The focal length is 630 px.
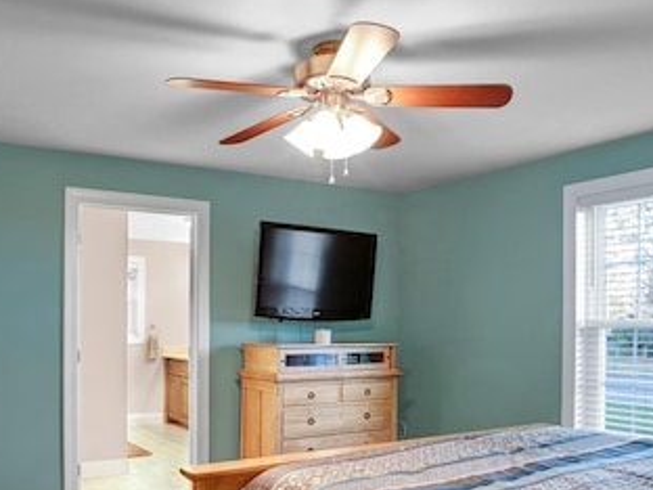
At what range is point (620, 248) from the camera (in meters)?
4.10

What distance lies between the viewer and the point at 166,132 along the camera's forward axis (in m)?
3.59

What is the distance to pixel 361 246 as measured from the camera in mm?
5117

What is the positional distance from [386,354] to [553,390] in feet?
3.82

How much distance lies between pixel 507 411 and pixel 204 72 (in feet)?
10.3

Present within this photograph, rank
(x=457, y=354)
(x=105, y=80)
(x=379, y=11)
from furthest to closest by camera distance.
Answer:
(x=457, y=354) → (x=105, y=80) → (x=379, y=11)

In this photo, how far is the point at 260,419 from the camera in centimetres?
425

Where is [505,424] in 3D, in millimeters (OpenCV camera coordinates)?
(1222, 1262, 4518)

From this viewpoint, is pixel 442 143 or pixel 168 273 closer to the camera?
pixel 442 143

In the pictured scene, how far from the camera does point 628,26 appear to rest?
2573 mm

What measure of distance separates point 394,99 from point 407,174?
2430mm

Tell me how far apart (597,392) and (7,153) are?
3876mm

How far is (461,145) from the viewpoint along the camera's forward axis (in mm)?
4113

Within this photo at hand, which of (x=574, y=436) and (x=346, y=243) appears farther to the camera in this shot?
(x=346, y=243)

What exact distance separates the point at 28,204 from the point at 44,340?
2.76 ft

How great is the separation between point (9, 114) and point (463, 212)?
10.6ft

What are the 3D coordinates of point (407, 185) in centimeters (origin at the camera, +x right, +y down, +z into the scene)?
(60, -44, 523)

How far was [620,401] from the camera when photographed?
13.1 ft

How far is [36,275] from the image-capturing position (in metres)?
3.70

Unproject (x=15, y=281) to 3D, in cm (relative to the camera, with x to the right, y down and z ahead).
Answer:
(-189, 22, 362)

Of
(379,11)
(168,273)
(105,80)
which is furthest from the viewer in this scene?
(168,273)

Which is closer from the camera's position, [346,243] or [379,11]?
[379,11]

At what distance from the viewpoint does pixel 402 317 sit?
17.7 ft
